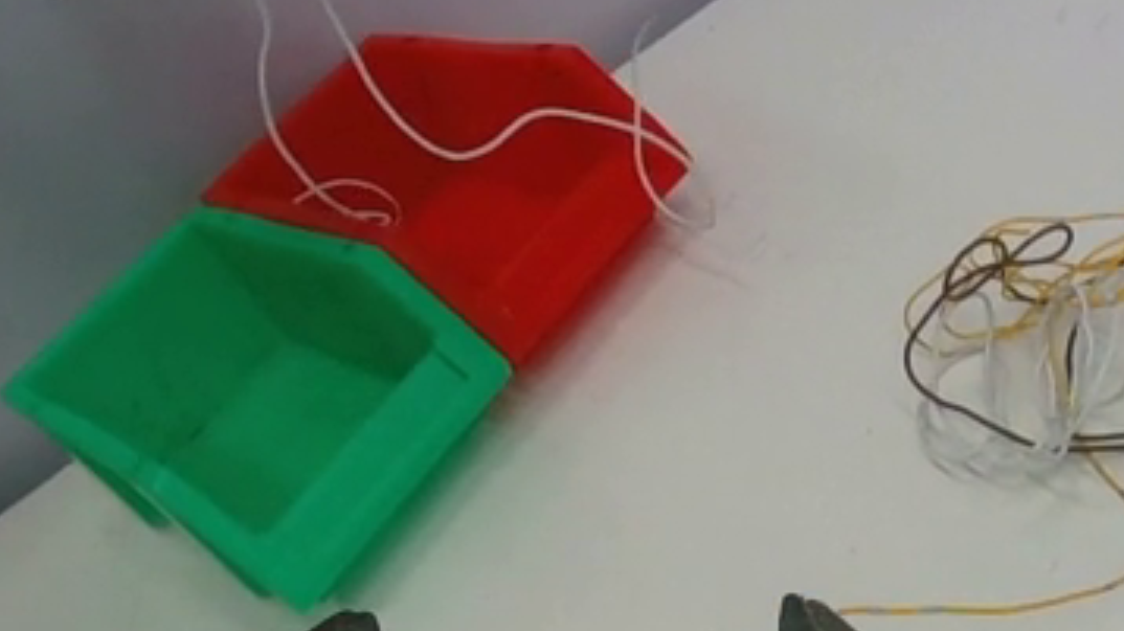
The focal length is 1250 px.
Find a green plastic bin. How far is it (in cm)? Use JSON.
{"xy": [262, 384], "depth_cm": 57.9}
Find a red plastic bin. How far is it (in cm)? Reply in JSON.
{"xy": [494, 205], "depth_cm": 58.8}
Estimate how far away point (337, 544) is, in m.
0.44
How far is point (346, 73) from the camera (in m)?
0.58
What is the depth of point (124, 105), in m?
0.56
